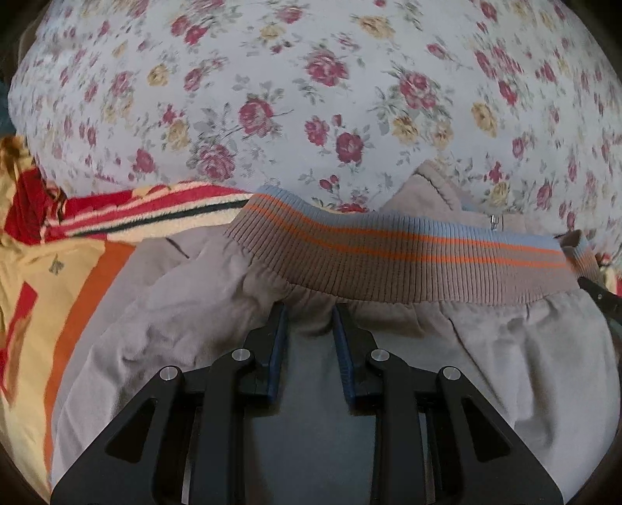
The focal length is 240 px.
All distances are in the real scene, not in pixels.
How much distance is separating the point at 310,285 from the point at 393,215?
58 mm

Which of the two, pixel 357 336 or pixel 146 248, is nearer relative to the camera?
pixel 357 336

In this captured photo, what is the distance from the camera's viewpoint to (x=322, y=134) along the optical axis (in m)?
0.146

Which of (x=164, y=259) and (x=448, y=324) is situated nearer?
(x=448, y=324)

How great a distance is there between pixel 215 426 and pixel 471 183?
20.3 cm

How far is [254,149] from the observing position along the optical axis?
0.510ft

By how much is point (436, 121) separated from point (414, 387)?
16.0 centimetres

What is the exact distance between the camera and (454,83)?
11.5cm

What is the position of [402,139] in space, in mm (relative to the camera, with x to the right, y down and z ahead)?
(64, -78, 140)

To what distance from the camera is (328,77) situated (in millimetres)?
127

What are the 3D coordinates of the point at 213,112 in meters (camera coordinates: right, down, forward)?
(-0.069, -0.104, 0.143)

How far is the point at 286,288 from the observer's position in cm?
11.6

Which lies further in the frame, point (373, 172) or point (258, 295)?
point (373, 172)

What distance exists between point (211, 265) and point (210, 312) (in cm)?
2.6

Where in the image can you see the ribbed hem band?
(408, 264)

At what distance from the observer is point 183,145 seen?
0.155 m

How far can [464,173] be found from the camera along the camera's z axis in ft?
0.467

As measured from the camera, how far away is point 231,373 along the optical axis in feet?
0.213
